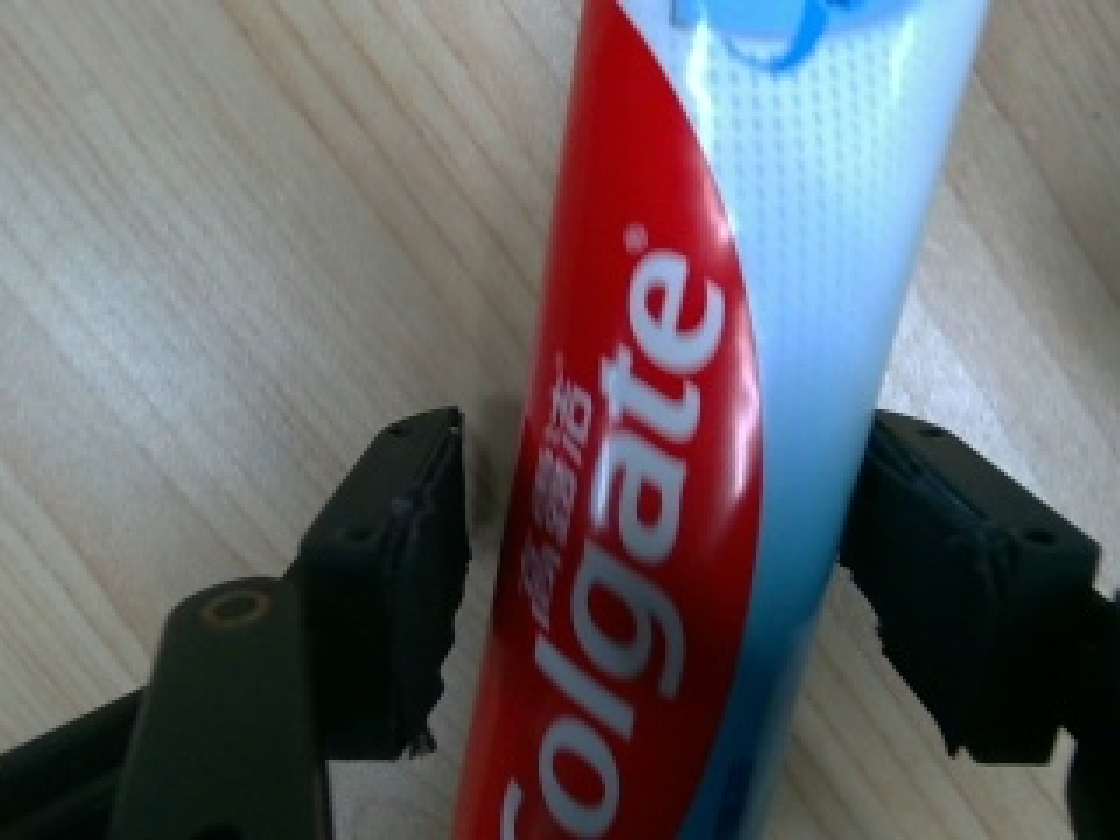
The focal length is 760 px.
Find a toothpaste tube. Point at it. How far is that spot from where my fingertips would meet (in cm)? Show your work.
Where the fingertips would meet: at (650, 463), depth ≈ 11.2 cm
Toothpaste tube: at (764, 110), depth ≈ 6.2 cm
Forward = object depth − fingertip depth = 6.2 − 11.2 = -5.0 cm
Right of the fingertips ≈ 0.5 cm
Down from the fingertips ≈ -3.2 cm
Distance = √(forward² + right² + down²) = √((-5.0)² + 0.5² + (-3.2)²) = 6.0 cm
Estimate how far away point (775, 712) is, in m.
0.07
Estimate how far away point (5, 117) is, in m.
0.10
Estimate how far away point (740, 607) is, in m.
0.07
